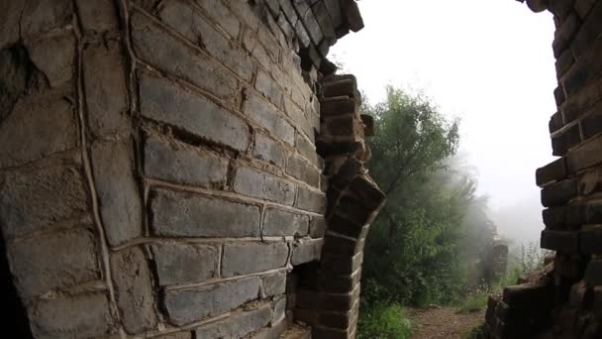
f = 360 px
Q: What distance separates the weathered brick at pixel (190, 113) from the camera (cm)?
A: 100.1 centimetres
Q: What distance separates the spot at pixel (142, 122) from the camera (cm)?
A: 87.4 centimetres
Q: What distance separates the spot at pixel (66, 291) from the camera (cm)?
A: 72.8 centimetres
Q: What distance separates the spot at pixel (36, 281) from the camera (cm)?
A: 69.3 centimetres
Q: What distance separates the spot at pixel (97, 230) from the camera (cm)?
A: 77.1 centimetres
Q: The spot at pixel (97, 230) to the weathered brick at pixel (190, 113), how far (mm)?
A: 388 millimetres
